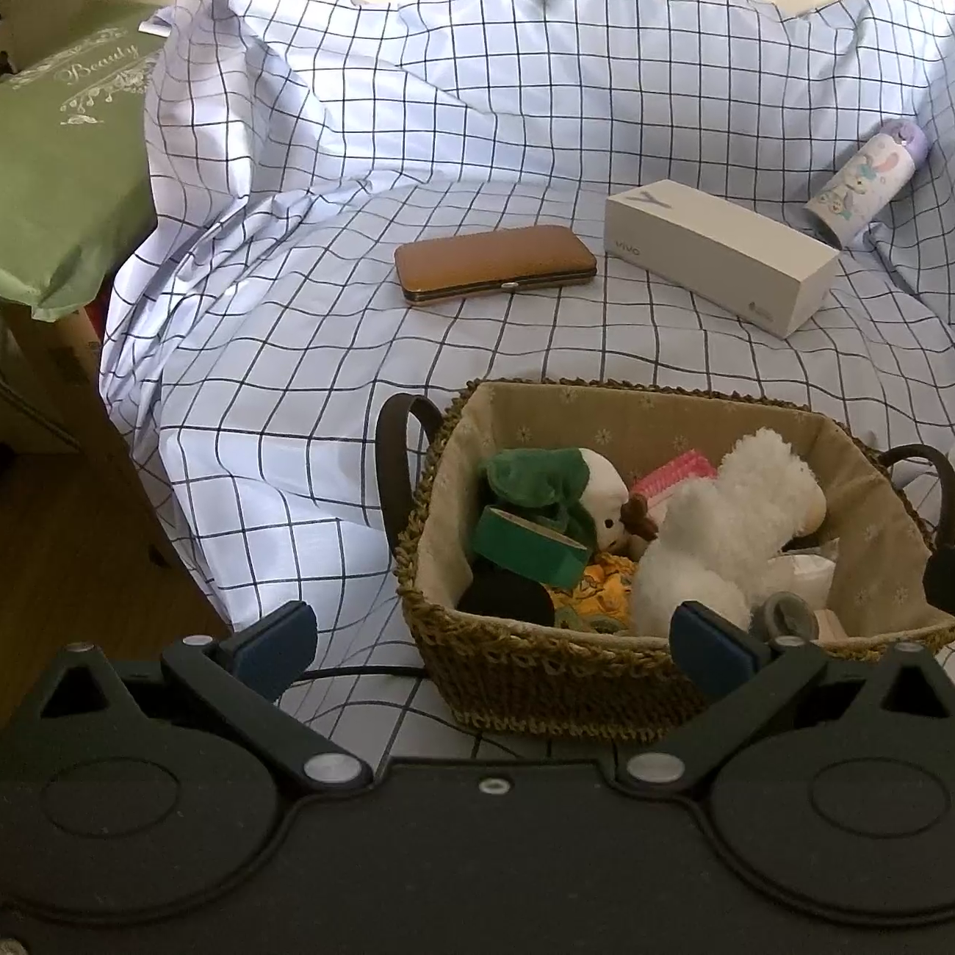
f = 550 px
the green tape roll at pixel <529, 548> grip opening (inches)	0.8
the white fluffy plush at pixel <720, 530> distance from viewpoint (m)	0.194
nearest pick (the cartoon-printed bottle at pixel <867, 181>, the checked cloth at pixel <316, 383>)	checked cloth
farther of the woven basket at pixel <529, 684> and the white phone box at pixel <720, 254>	white phone box
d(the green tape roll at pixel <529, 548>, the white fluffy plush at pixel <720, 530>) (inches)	2.9
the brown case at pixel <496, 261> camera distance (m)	0.386
